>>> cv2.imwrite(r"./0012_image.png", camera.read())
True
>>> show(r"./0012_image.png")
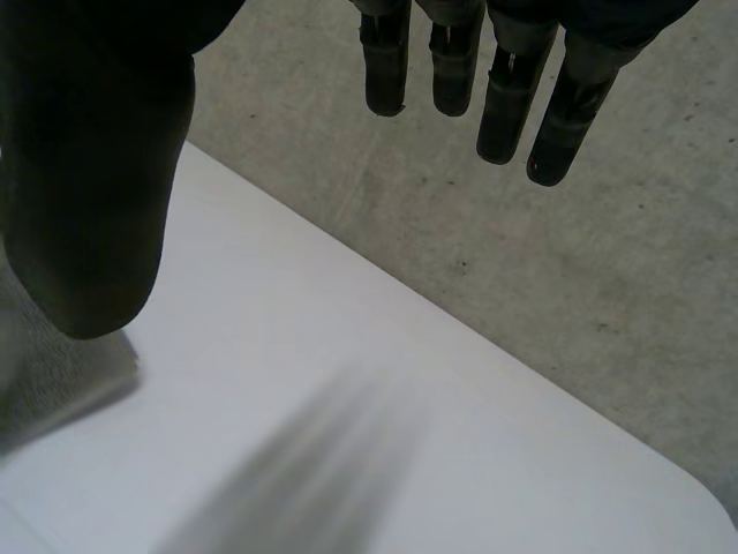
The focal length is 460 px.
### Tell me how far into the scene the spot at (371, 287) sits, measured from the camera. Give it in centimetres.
65.5

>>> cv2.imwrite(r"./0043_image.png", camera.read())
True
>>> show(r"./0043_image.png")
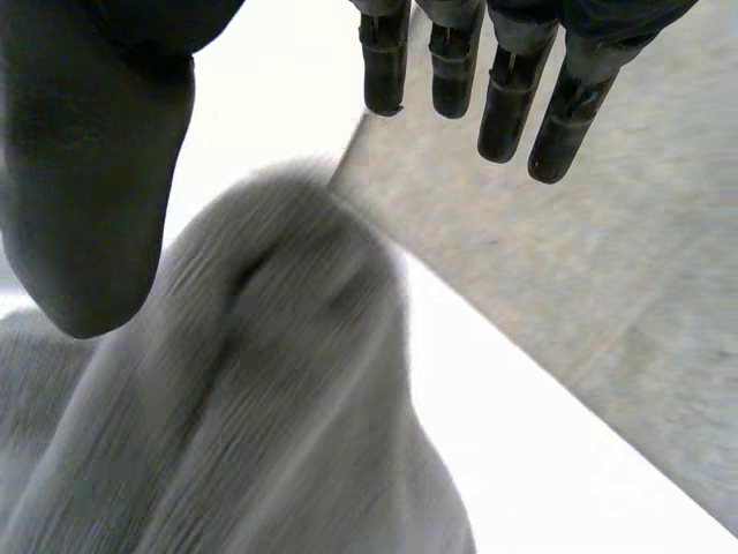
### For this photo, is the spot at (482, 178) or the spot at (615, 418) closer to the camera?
spot at (615, 418)

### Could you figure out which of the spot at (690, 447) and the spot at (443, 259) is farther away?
spot at (443, 259)

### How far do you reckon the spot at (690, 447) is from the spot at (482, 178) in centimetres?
44.2

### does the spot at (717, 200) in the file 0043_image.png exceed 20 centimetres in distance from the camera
yes

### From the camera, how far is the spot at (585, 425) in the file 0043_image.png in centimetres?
55.7

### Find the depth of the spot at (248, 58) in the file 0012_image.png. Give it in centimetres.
73.3

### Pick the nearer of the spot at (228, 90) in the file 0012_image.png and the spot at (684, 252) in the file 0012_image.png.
spot at (684, 252) in the file 0012_image.png

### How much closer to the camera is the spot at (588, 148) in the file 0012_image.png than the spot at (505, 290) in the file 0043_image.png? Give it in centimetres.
11.3

